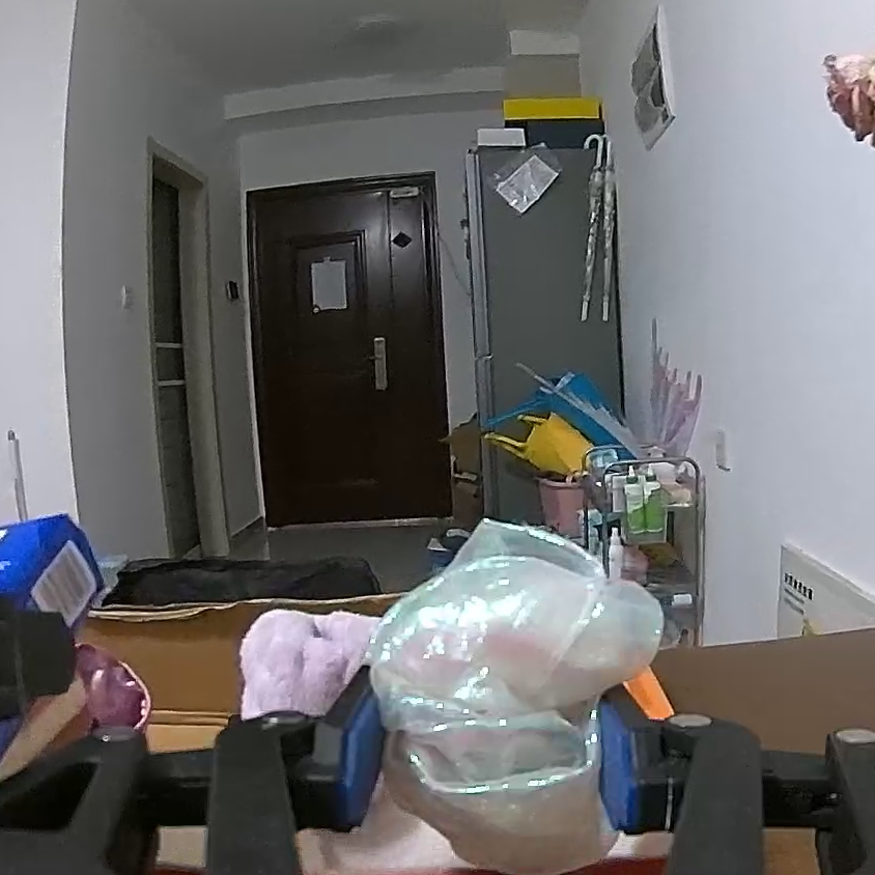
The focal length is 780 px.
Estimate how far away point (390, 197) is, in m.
4.491
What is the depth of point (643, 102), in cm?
204.3
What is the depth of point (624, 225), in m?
2.626
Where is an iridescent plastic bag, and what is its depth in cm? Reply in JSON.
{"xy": [494, 665], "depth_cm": 12.5}
